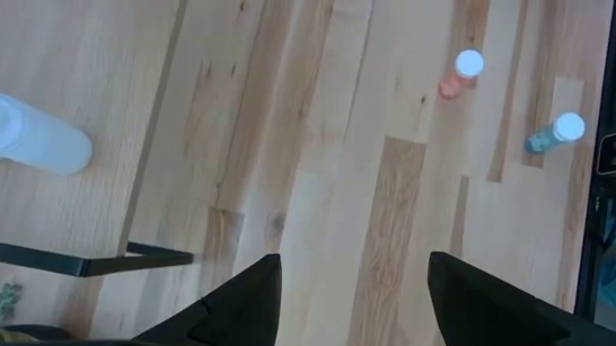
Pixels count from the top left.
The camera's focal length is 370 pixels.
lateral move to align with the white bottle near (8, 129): left 6.9 inches
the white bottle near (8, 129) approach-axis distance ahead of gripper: 3.7 inches
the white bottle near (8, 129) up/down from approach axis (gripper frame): up 1.1 inches
